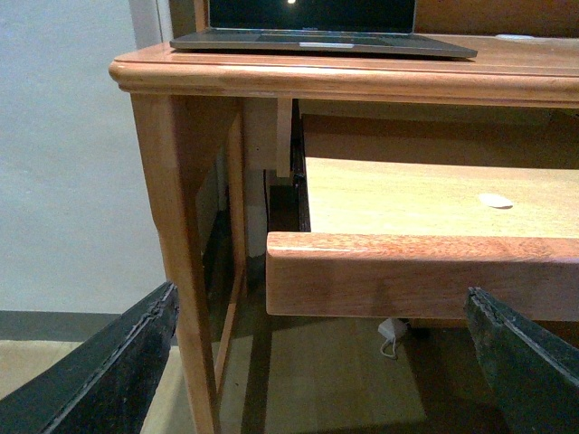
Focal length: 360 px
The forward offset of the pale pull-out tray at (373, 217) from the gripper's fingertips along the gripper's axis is 0.14 m.
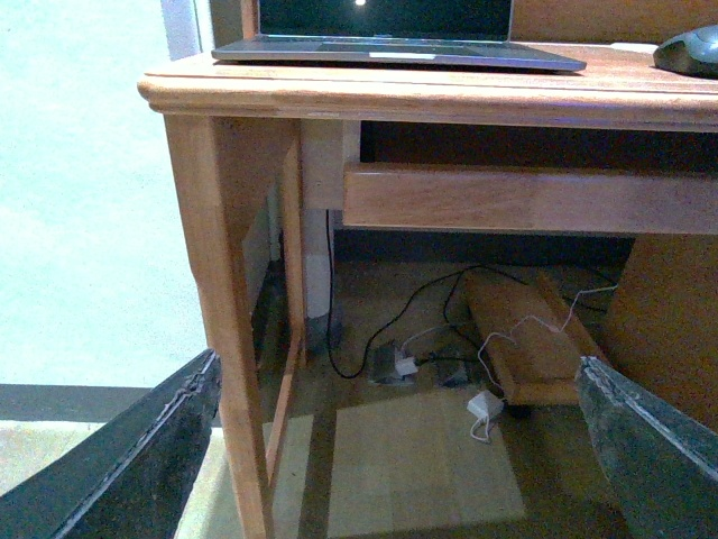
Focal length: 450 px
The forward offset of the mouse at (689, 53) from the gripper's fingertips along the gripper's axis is 0.34 m.
